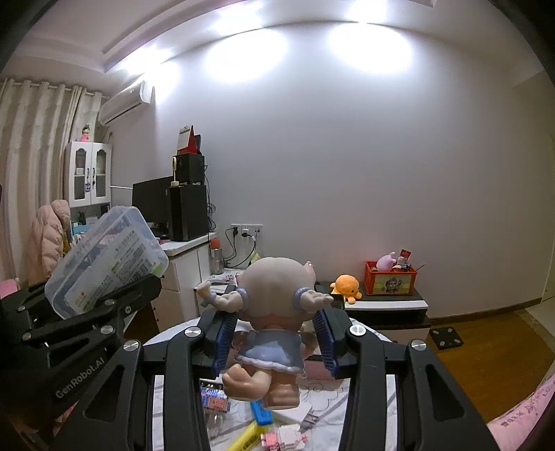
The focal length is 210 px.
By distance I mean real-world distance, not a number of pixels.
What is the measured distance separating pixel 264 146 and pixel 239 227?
600 mm

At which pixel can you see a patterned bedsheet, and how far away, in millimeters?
(330, 416), 215 millimeters

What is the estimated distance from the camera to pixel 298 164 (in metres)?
1.365

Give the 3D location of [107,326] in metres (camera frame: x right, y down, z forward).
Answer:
(-0.084, 0.045, 0.077)

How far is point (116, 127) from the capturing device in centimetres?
173.8

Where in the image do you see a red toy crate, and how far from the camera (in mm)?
(390,281), 1146 mm

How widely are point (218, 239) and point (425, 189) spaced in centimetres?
151.9

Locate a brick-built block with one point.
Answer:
(283, 437)

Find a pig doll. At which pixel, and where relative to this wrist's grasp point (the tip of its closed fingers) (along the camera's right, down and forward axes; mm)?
(274, 312), offset (-1, -3, -38)

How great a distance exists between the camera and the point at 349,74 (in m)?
1.137

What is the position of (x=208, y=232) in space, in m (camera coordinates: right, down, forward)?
(-0.480, -0.041, 1.549)

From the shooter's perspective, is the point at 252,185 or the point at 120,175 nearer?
the point at 252,185

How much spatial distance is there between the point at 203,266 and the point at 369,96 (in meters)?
1.674

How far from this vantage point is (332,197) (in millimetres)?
1355

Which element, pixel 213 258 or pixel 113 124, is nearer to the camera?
pixel 213 258

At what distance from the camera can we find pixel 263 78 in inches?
50.83

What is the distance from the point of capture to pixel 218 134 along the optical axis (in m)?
1.457

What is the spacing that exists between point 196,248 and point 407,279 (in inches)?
53.40

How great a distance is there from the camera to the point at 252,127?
4.554 ft

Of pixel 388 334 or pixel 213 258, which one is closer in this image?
pixel 388 334

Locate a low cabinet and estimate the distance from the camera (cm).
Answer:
(382, 307), 103.6 cm

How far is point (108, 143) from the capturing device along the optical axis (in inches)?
71.01
